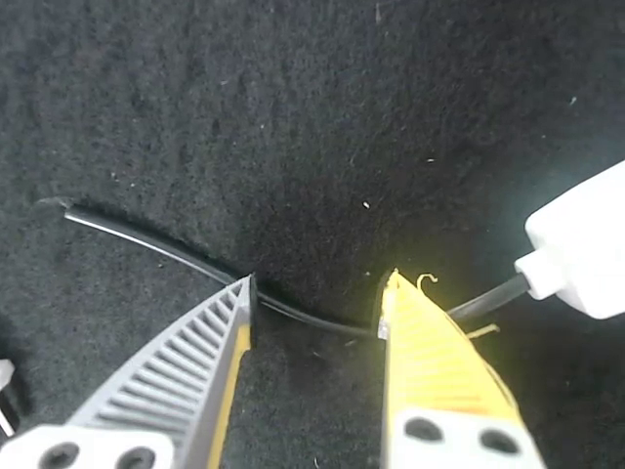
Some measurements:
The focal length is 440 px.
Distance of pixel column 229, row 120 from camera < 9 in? yes
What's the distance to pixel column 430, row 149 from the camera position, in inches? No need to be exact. 5
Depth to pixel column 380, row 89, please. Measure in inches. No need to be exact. 5
